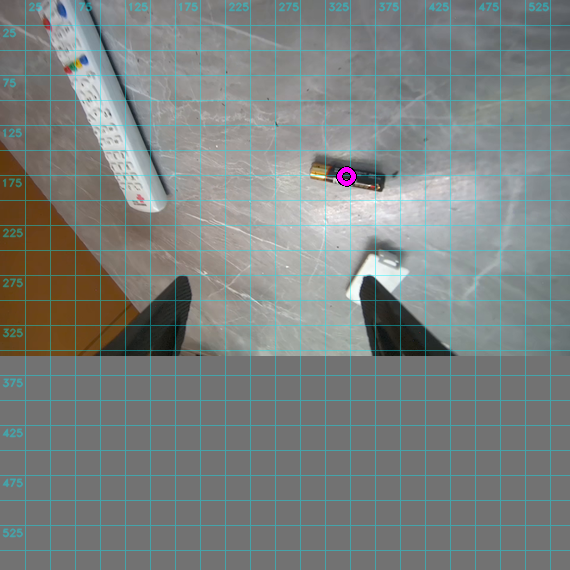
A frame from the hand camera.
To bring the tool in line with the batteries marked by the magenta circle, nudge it right.
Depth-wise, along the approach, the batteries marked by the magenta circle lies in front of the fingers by 44 millimetres.
